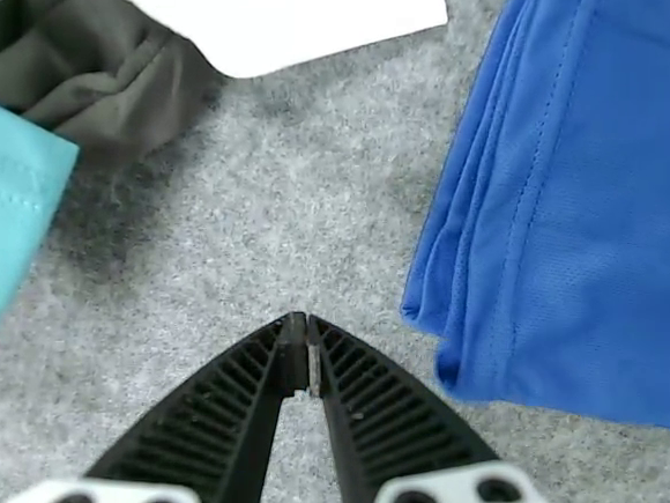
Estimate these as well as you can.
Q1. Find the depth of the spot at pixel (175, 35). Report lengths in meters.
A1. Looks like 0.129 meters.

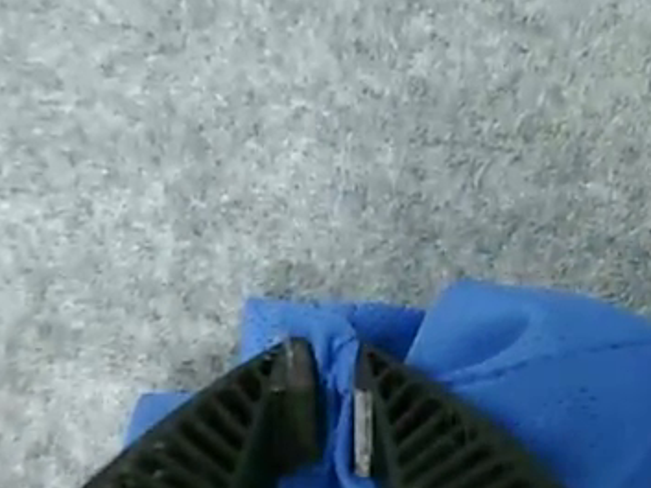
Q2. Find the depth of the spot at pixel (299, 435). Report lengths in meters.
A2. Looks like 0.121 meters.

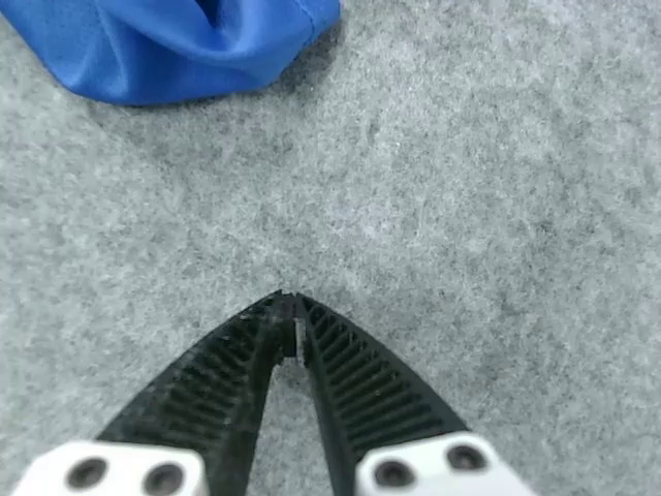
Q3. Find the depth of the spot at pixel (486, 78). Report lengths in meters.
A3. Looks like 0.148 meters.

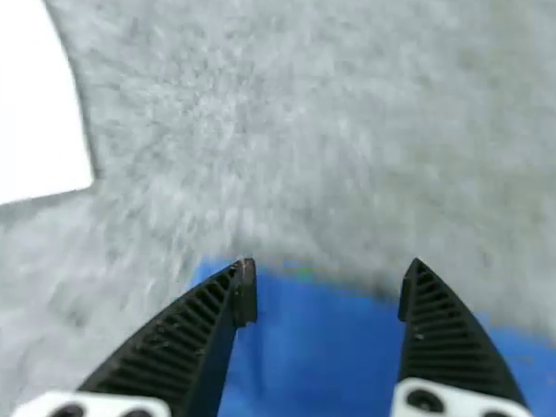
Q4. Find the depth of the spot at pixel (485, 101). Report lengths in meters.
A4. Looks like 0.154 meters.

